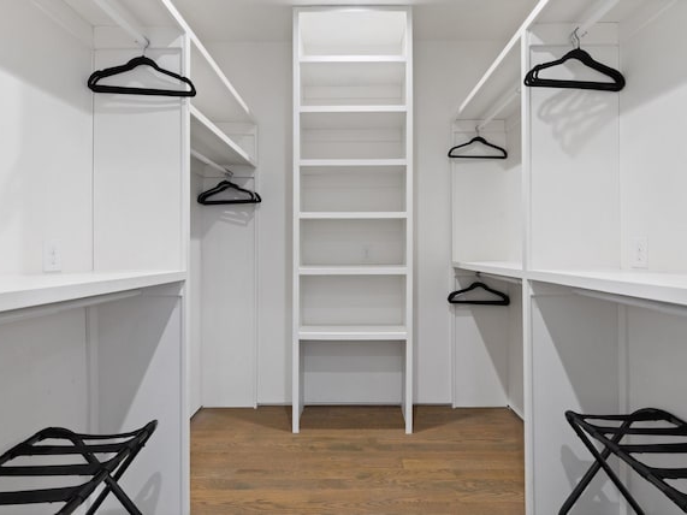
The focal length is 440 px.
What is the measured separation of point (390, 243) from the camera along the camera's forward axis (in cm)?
289

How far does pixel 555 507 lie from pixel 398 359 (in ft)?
4.59

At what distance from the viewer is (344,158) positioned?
288 centimetres

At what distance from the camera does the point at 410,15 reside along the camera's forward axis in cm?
238

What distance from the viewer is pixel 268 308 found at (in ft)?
9.55

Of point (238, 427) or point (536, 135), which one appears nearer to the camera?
point (536, 135)

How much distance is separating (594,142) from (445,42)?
1635 millimetres

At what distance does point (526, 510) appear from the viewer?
162 cm

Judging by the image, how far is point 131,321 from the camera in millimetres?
1586

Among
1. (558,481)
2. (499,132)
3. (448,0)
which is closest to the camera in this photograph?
(558,481)

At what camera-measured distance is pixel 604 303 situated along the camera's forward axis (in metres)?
1.58

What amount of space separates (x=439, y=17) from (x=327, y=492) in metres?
2.58

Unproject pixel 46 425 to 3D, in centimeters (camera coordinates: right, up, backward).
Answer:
(-93, -52, -139)

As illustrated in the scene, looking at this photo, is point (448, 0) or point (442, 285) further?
point (442, 285)

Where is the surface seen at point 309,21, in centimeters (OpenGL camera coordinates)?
(-19, 133, -249)

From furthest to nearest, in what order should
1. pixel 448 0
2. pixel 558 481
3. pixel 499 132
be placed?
pixel 499 132
pixel 448 0
pixel 558 481

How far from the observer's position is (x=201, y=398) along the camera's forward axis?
2.90 m

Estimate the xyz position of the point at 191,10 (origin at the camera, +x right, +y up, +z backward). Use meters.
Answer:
(-0.87, 1.41, -2.53)

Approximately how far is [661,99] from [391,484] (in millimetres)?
1783

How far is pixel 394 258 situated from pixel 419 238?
21cm

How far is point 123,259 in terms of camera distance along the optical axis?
1.60m

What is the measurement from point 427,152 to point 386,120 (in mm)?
402

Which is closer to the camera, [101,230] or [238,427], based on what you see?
[101,230]
